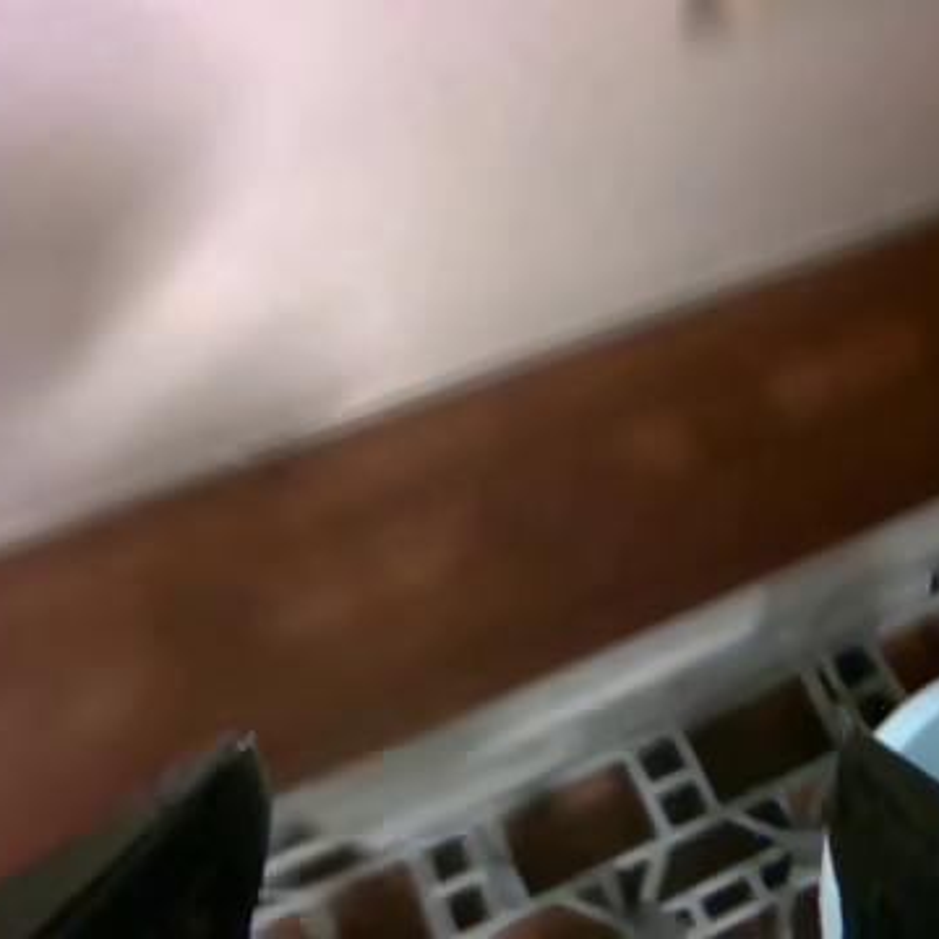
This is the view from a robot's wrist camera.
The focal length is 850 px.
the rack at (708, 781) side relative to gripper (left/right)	Right
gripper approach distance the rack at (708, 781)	4.7 inches
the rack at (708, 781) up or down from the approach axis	Down
